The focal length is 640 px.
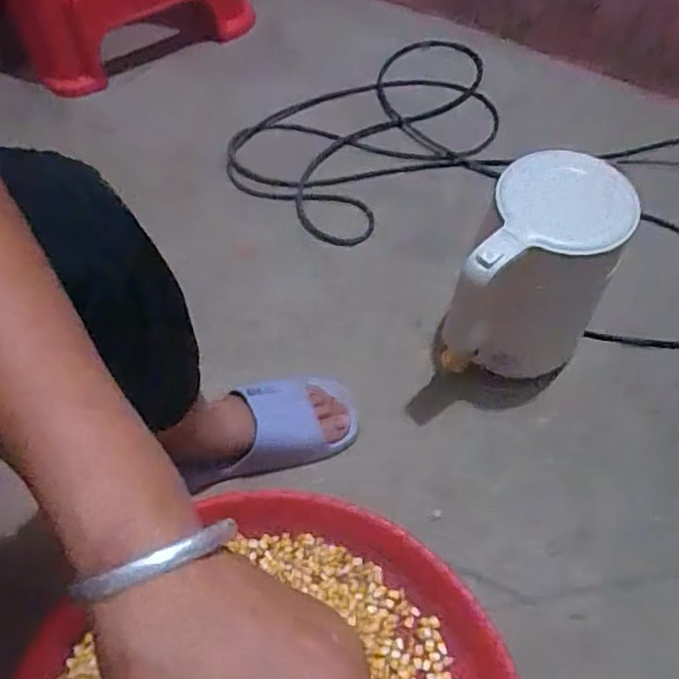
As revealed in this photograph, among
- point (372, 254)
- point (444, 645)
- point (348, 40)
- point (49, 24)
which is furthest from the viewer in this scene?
point (348, 40)

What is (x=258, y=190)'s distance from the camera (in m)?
0.94

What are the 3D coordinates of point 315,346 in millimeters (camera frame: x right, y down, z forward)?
(-31, 9, 818)

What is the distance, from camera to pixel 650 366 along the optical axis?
800 mm

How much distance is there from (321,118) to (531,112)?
0.34 m

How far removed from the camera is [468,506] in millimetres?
712

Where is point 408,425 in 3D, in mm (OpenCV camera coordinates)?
(80, 101, 752)

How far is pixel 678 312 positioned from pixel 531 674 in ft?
1.57

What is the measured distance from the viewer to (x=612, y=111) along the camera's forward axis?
1010 millimetres

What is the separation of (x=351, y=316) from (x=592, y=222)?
1.096 ft

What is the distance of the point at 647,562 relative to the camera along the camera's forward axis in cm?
68.9

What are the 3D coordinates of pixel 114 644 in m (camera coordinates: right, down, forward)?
(-0.072, 0.097, 0.199)

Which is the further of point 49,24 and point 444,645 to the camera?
point 49,24

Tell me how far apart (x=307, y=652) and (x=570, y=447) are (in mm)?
615

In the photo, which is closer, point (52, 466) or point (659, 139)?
point (52, 466)

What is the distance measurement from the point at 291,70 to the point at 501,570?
2.818 ft

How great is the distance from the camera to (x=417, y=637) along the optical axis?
0.63m

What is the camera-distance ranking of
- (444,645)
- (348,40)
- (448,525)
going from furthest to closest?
(348,40) → (448,525) → (444,645)

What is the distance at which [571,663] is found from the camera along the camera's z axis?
0.62 metres

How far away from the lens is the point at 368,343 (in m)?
0.82

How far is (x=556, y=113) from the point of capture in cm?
102.2

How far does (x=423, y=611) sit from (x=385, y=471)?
153 mm

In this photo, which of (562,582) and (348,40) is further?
(348,40)
